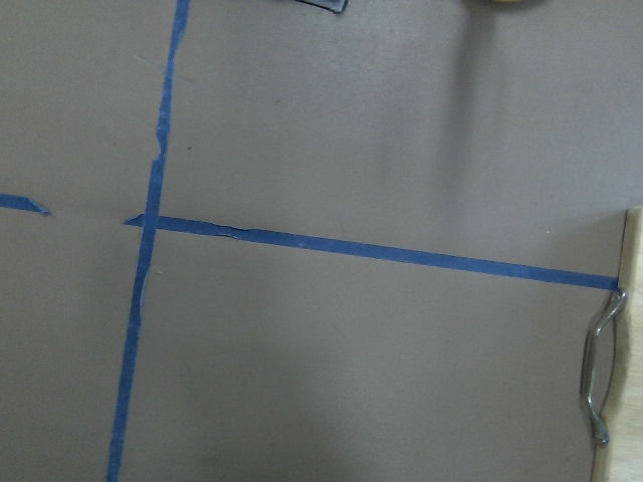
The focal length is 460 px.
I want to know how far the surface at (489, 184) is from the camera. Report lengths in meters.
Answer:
0.349 m
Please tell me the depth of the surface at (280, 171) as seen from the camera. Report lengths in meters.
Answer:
0.345 m
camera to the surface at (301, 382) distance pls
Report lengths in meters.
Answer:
0.347 m
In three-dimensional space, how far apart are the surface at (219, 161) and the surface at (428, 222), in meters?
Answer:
0.162 m
